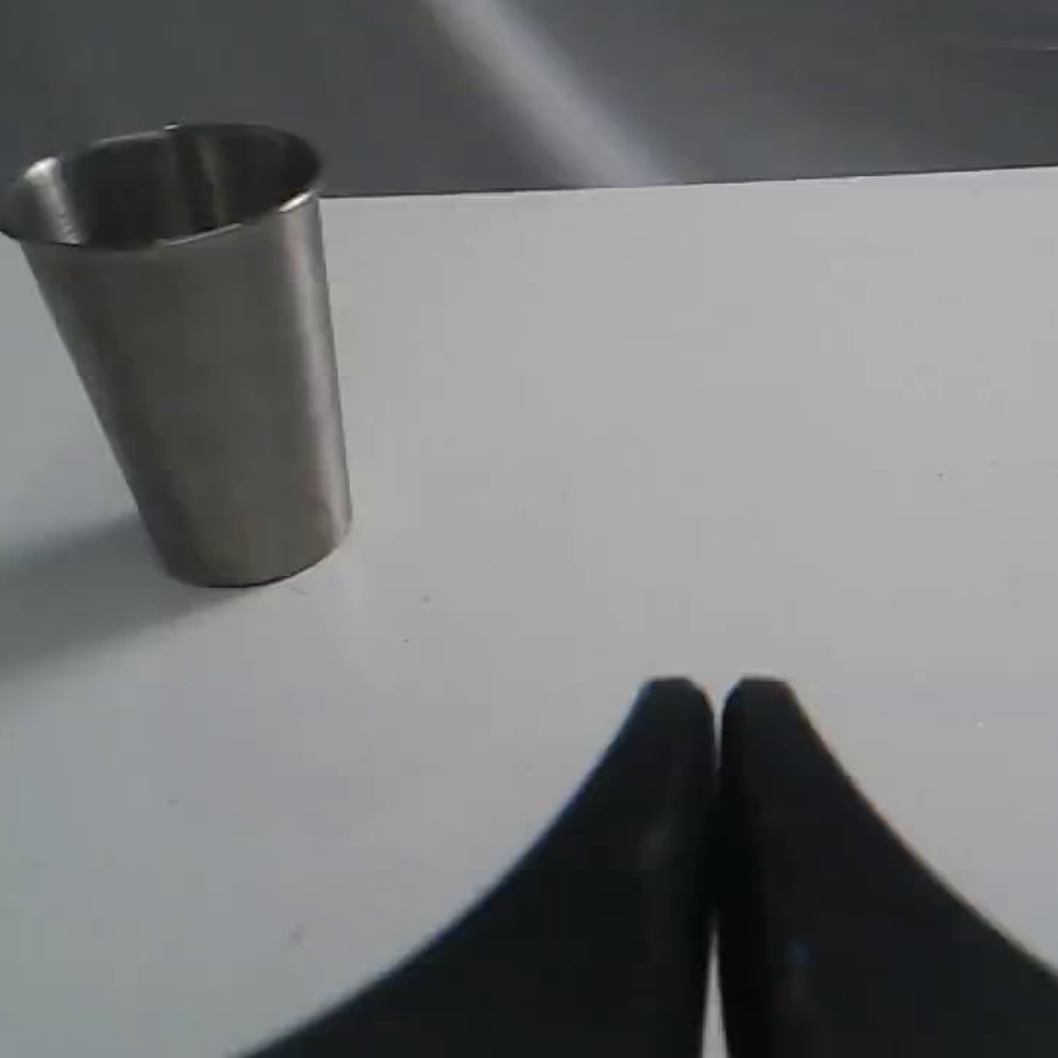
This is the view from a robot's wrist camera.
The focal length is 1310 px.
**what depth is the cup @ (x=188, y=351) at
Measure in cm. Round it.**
36

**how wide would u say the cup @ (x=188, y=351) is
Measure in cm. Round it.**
7

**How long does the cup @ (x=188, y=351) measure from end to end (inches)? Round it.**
6

